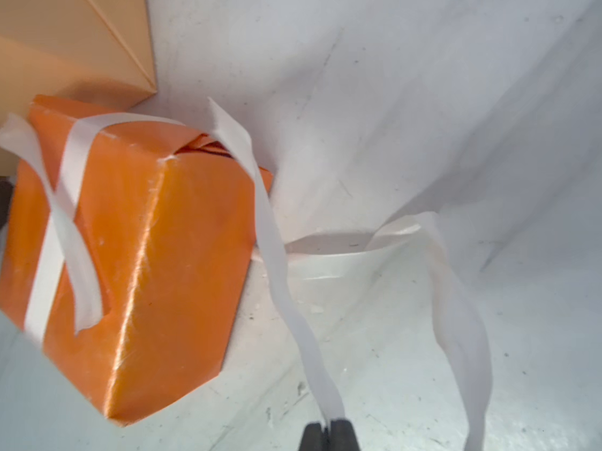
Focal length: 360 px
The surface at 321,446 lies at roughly 3 in from the camera.
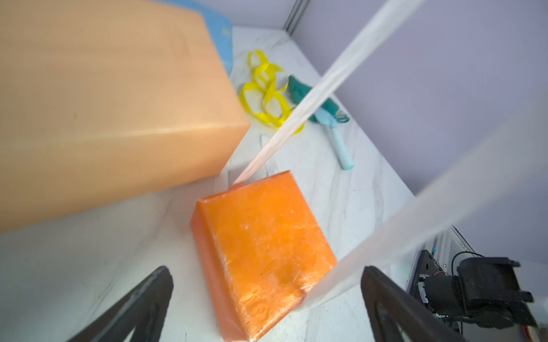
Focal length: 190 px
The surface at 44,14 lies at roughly 6 in from the camera.
